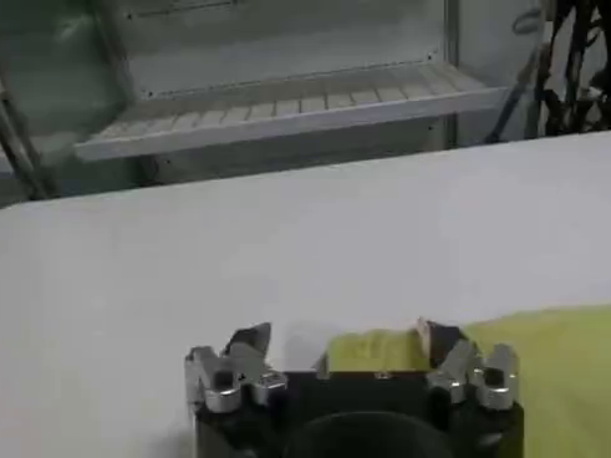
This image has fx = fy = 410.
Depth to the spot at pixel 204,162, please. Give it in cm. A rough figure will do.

124

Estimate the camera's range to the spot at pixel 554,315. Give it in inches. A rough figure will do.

8

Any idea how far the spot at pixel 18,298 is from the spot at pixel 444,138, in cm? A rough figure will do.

114

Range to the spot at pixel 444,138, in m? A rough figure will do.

1.20

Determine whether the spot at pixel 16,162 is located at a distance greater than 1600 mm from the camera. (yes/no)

no

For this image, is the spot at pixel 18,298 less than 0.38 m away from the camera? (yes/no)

yes

